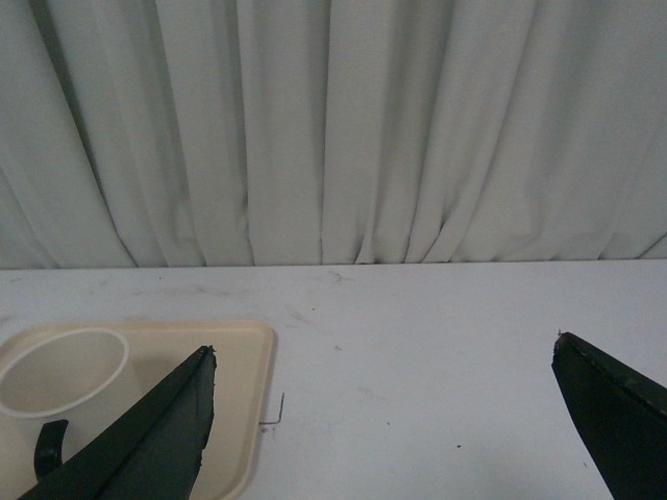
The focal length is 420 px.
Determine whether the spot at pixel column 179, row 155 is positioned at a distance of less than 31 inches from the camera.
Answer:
yep
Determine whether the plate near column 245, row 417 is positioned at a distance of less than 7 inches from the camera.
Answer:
nope
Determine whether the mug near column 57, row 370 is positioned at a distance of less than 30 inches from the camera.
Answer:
yep
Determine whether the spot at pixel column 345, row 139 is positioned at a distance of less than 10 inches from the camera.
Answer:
nope
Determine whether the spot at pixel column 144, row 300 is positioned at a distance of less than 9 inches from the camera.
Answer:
nope
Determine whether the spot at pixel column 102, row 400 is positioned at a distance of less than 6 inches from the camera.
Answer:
nope
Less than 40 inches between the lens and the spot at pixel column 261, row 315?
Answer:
yep
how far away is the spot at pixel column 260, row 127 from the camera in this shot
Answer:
19.1 inches
